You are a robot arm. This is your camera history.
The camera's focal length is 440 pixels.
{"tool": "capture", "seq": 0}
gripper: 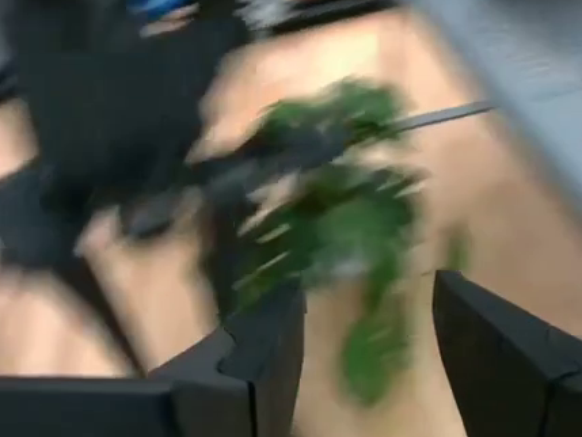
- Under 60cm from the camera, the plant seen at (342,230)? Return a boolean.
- true
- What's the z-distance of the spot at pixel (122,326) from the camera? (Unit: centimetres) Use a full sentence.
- From where the picture was taken, the spot at pixel (122,326) is about 17.7cm away.
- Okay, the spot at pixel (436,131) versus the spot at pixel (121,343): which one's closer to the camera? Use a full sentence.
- In the comparison between the spot at pixel (436,131) and the spot at pixel (121,343), the closer to the camera is the spot at pixel (121,343).
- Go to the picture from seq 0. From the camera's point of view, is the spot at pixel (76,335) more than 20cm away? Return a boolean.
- true
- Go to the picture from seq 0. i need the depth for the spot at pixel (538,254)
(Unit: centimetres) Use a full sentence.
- The camera sees the spot at pixel (538,254) at a depth of 32.1cm.
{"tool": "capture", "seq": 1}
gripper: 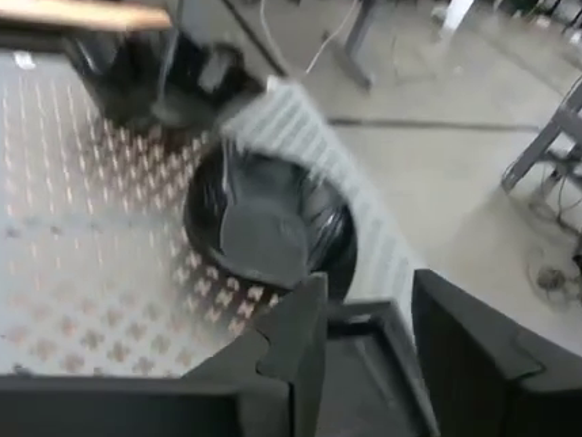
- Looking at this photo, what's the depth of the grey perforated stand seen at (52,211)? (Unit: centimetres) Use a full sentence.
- The scene depth at the grey perforated stand seen at (52,211) is 21.1cm.
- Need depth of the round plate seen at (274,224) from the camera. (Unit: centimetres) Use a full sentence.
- From the viewpoint of this photo, the round plate seen at (274,224) is 21.8cm away.
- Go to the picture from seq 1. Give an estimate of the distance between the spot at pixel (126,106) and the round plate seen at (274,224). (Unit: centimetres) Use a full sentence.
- Measured point to point, the spot at pixel (126,106) and the round plate seen at (274,224) are 10.5cm apart.
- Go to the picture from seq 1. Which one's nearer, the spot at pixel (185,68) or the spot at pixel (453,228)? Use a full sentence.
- The spot at pixel (185,68) and the spot at pixel (453,228) differ in depth, and the closer of them is the spot at pixel (185,68).
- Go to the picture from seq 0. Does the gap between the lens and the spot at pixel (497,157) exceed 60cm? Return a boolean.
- false
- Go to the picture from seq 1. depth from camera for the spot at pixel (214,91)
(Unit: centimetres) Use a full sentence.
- The picture puts the spot at pixel (214,91) at a depth of 29.1cm.
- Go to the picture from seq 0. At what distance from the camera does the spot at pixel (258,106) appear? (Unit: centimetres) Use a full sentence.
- Measured from the camera, the spot at pixel (258,106) is 51.8cm away.
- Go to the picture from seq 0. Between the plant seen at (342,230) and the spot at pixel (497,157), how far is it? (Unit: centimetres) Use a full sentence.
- The spot at pixel (497,157) and the plant seen at (342,230) sit about 23.3cm from each other.
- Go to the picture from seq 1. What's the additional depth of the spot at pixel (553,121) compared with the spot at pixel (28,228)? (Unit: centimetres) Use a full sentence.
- The offset in depth of the spot at pixel (553,121) relative to the spot at pixel (28,228) is 206.4cm.
